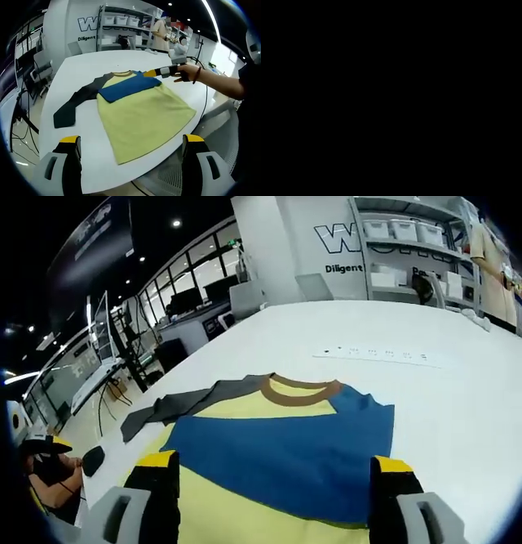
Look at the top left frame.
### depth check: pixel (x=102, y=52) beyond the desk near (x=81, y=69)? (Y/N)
Y

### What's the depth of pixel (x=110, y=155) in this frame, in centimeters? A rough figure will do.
17

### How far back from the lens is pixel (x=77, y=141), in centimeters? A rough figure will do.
8

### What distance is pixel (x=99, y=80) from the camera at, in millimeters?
405

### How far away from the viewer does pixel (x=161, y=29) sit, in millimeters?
1208

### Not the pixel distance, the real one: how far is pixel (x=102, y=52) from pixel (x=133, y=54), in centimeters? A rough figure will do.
39

